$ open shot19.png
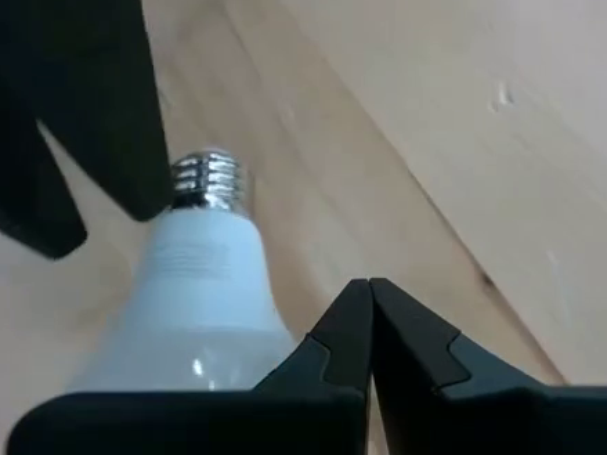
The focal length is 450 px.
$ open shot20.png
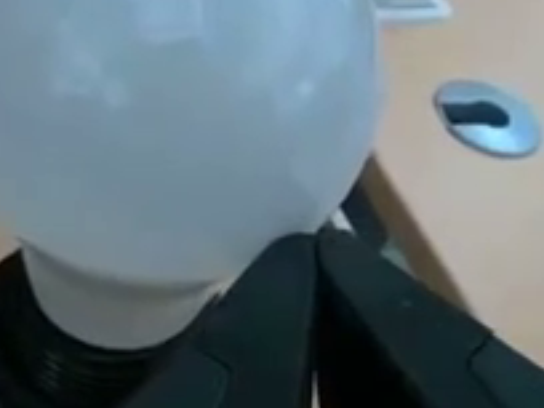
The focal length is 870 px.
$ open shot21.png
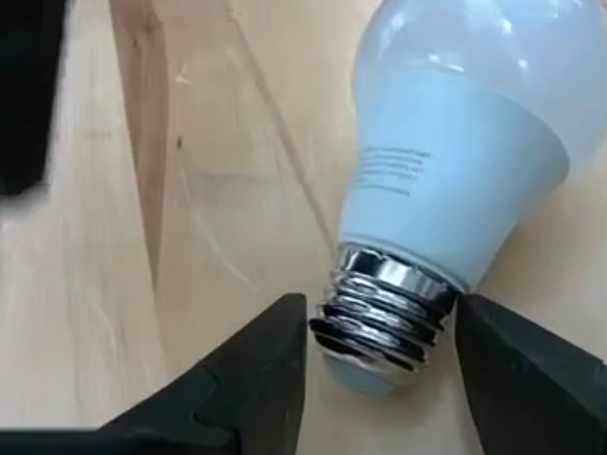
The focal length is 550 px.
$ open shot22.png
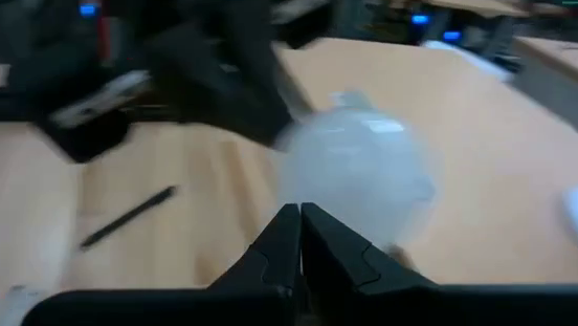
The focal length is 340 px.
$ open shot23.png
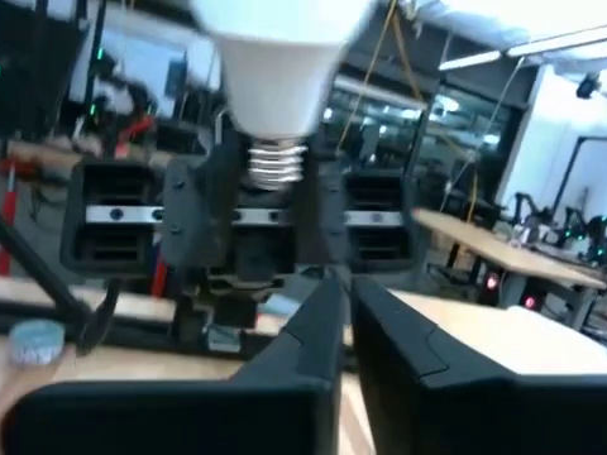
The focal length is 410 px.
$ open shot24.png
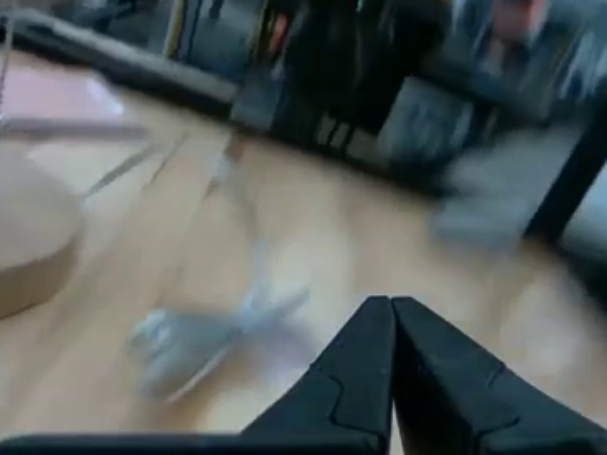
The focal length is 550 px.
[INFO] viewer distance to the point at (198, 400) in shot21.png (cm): 6.4
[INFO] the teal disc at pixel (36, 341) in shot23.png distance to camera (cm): 53.6
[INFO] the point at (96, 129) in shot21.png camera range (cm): 18.8
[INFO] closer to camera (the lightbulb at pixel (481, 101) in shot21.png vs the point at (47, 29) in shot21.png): lightbulb at pixel (481, 101) in shot21.png
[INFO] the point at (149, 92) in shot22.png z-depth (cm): 17.4
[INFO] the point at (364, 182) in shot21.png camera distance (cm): 11.0
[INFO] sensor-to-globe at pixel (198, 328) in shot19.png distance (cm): 9.8
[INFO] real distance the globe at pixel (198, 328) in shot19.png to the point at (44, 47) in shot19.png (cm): 6.0
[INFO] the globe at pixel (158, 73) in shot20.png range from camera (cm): 11.1
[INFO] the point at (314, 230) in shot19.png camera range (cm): 13.9
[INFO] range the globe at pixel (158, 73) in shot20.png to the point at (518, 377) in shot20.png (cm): 6.1
